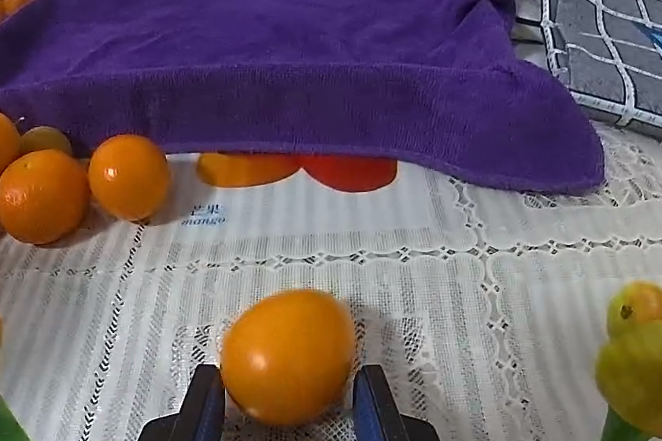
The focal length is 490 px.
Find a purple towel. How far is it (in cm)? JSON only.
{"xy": [434, 105], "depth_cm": 16.7}
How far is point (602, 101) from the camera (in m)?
0.184
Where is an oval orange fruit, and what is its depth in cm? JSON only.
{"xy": [286, 361], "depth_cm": 10.4}
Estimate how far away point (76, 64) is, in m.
0.274
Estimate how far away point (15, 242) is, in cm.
18.1
